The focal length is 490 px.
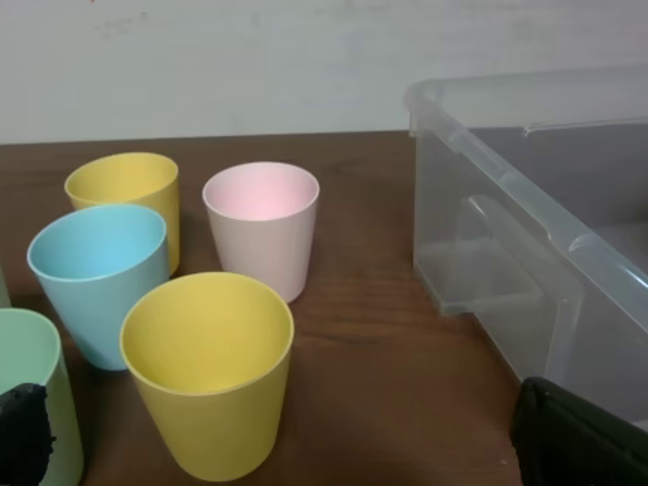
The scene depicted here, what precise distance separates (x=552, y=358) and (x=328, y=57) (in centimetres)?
41.3

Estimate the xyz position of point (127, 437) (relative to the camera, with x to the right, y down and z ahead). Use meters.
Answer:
(-0.107, 0.106, 0.255)

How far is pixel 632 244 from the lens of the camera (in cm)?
41.0

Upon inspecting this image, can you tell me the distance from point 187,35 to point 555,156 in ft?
1.250

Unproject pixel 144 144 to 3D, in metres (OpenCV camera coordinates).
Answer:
(-0.216, -0.119, 0.563)

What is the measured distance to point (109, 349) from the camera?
0.274m

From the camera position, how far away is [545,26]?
1.794 ft

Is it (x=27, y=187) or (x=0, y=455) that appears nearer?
(x=0, y=455)

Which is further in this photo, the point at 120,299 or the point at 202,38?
the point at 202,38

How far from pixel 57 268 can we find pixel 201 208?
182 millimetres

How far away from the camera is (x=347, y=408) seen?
0.280 m

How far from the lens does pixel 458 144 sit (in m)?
0.269

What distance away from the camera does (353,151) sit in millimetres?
554

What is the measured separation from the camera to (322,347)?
31.6 centimetres

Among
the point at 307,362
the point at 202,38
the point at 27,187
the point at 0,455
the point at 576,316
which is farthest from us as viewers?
the point at 202,38

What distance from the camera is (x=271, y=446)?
9.83 inches

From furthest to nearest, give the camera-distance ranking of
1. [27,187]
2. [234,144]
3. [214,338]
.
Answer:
[234,144], [27,187], [214,338]

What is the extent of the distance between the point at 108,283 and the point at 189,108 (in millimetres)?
364

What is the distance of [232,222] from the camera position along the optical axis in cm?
29.4

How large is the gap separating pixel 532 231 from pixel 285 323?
0.370 feet

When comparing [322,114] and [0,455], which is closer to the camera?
[0,455]

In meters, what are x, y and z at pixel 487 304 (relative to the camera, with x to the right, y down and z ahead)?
(0.099, 0.038, 0.311)
